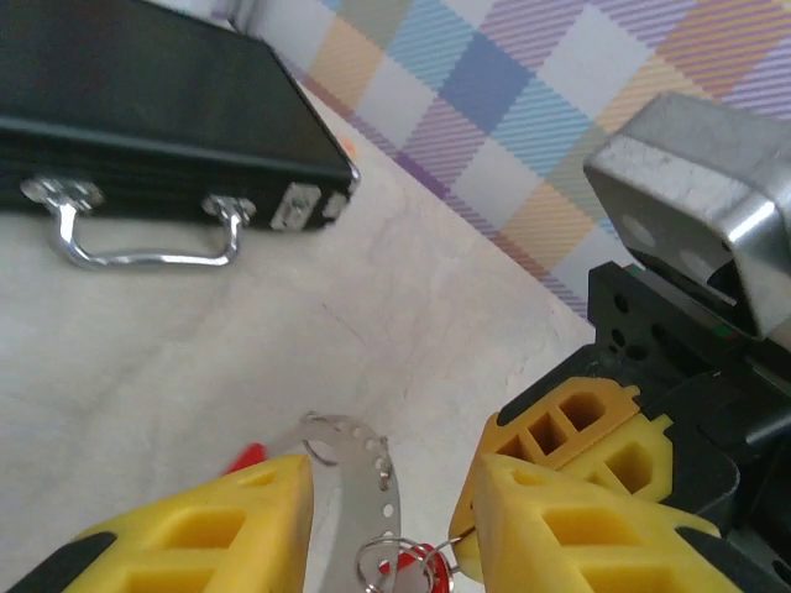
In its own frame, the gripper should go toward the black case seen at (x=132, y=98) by 15.2cm to the left and 5.4cm up.
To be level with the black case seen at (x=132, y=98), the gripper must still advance 24.2cm.
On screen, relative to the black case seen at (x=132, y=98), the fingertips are lower.
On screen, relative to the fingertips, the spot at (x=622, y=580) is lower.
